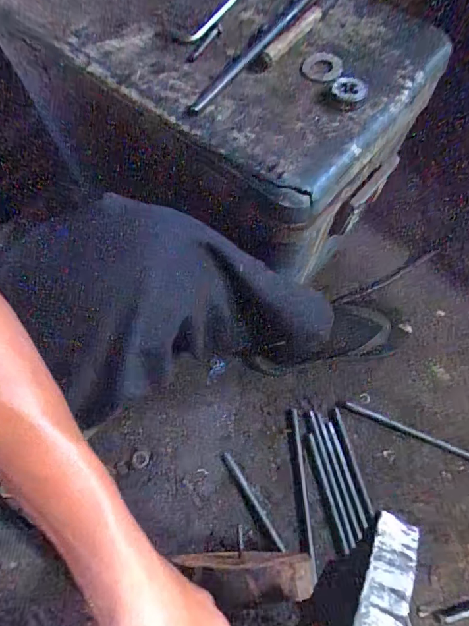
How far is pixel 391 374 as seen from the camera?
679 mm

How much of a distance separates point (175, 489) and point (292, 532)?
18.7cm

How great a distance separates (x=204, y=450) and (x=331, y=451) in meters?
0.20

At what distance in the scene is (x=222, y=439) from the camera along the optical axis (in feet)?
2.13

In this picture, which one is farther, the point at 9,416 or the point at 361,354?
the point at 361,354

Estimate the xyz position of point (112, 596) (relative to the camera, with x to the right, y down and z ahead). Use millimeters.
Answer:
(-67, 156, 226)

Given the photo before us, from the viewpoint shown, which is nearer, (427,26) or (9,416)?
(9,416)

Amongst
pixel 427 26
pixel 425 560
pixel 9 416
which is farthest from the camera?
pixel 425 560

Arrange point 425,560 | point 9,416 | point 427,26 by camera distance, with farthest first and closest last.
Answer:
1. point 425,560
2. point 427,26
3. point 9,416

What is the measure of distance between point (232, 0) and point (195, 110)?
154 millimetres

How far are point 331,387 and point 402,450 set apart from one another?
5.88 inches

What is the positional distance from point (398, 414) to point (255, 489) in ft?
0.86

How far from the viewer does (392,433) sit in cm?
66.2

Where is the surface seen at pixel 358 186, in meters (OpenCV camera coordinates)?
(0.142, -0.144, 0.469)

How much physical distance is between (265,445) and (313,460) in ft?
0.26

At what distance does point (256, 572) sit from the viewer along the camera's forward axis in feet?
1.49

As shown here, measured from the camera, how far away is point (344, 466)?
0.65m

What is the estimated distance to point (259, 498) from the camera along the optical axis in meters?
0.63

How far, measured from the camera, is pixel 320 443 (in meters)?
0.66

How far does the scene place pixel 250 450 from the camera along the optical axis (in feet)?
2.14

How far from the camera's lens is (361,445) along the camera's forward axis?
25.89 inches

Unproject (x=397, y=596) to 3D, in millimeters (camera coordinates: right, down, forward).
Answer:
(122, 213, 307)

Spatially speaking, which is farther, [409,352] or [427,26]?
[409,352]
